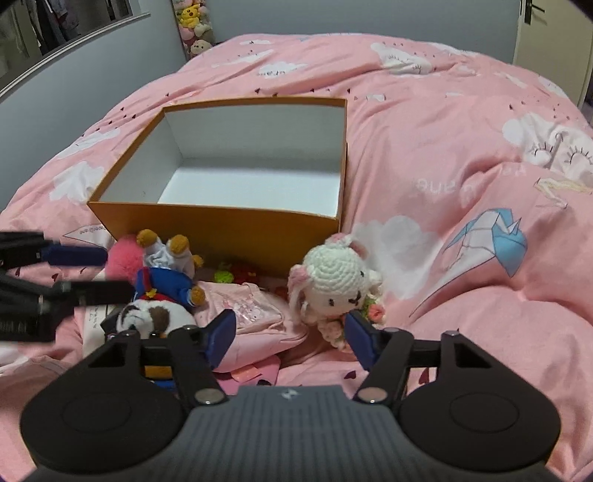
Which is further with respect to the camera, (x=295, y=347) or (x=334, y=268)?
(x=295, y=347)

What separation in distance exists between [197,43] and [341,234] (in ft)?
7.618

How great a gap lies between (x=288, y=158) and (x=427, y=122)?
0.230m

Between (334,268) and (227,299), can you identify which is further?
(227,299)

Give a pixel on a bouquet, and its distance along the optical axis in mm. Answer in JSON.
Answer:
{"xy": [375, 313], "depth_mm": 239}

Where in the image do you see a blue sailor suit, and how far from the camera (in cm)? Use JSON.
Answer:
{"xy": [163, 289], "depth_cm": 20.1}

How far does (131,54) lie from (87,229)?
1.984 m

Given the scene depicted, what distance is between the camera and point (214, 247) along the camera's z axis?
0.285 metres

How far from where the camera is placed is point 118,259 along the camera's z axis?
0.916ft

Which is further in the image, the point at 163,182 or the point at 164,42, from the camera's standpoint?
the point at 164,42

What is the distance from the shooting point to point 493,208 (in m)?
0.203

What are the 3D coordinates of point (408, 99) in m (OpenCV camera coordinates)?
(0.202, -0.259, 0.401)

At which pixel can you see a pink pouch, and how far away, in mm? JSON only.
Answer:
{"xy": [256, 312], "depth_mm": 245}

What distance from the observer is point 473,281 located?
0.203 metres

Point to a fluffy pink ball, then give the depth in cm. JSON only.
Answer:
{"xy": [122, 256], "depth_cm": 28.0}

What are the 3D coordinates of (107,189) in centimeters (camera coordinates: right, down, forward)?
(-24.8, -7.9, 30.8)

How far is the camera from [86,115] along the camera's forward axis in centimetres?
123.1

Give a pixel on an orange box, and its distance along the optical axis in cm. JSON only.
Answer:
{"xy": [222, 226], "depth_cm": 25.3}

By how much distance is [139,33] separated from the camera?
140.8cm

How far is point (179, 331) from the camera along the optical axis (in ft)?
0.305

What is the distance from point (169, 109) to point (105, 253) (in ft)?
0.915

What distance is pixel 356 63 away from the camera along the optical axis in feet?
2.080
